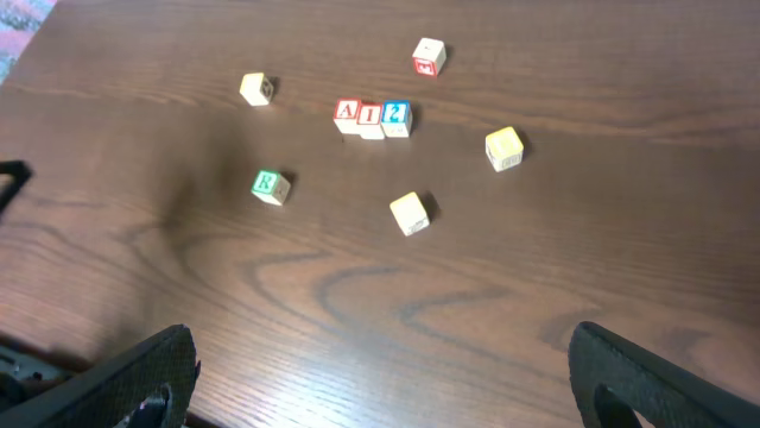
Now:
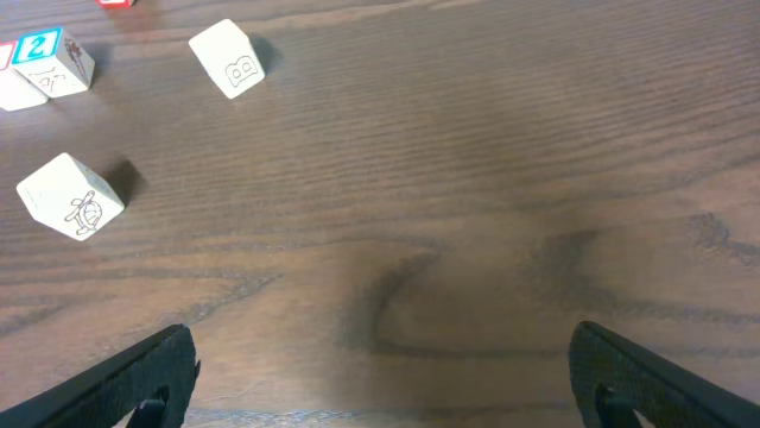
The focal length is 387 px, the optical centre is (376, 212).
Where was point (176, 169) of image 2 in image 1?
[459, 209]
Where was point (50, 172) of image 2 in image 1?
[407, 203]
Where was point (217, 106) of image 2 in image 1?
[488, 174]
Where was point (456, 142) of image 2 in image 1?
[636, 248]
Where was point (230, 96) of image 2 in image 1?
[497, 170]
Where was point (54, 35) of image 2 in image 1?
[403, 107]
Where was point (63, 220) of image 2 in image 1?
[408, 228]
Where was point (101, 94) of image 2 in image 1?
[416, 142]
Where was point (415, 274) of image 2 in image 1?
[588, 318]
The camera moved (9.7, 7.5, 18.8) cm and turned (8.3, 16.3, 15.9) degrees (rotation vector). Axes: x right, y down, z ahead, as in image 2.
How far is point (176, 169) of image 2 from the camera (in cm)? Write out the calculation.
Match in image 1: (459, 209)
Lens distortion: small
Without the rotation = (459, 209) rotated by (-8.3, -16.3, -15.9) degrees = (353, 257)
Disparity in x = 353 - 176 = 177 px
Pixels from centre = 353 - 376 = -23 px
Depth = (focal length * move right - pixels from centre * move ahead) / disparity = (387 * 9.7 - (-23) * 18.8) / 177 = (3753.9 - (-432.4)) / 177 = 4186.3 / 177 = 23.7 cm
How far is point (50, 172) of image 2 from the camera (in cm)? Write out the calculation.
Match in image 1: (407, 203)
Lens distortion: small
Without the rotation = (407, 203) rotated by (-8.3, -16.3, -15.9) degrees = (301, 266)
Disparity in x = 301 - 50 = 251 px
Pixels from centre = 301 - 376 = -75 px
Depth = (focal length * move right - pixels from centre * move ahead) / disparity = (387 * 9.7 - (-75) * 18.8) / 251 = (3753.9 - (-1410)) / 251 = 5163.9 / 251 = 20.6 cm
